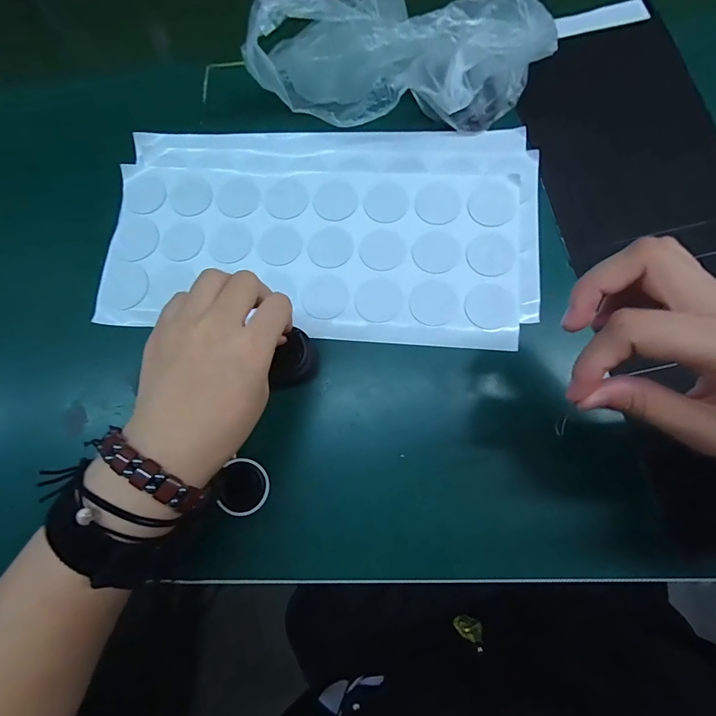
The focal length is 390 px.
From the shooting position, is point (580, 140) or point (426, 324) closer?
point (426, 324)

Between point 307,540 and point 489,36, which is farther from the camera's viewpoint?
point 307,540

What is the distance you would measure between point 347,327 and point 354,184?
121 millimetres

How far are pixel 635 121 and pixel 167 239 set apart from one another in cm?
42.0

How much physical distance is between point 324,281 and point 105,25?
749 millimetres

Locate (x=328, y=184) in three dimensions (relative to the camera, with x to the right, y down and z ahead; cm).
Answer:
(-2.4, -14.3, 32.6)

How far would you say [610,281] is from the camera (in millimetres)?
171

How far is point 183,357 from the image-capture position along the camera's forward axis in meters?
0.205

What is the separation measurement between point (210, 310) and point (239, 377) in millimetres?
40

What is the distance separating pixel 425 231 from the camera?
310mm

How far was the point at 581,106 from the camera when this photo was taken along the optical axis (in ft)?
1.258

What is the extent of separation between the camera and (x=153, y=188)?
0.335 m

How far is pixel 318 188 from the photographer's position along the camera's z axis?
32.5 cm

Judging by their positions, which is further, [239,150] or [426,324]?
[239,150]

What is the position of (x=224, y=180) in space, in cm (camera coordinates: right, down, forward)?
(-11.3, -14.9, 33.3)

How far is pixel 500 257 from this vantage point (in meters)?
0.302

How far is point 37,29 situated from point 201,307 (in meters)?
0.752

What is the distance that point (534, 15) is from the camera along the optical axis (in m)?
0.272

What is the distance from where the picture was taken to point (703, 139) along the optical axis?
1.029ft

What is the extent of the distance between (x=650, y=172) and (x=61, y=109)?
0.838 m

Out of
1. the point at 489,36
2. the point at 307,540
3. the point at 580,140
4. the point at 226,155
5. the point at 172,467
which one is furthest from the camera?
the point at 580,140

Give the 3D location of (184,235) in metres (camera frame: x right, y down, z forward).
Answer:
(-0.142, -0.100, 0.323)

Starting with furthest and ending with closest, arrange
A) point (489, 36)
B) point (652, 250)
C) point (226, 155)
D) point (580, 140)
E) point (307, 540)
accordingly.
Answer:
point (580, 140)
point (226, 155)
point (307, 540)
point (489, 36)
point (652, 250)
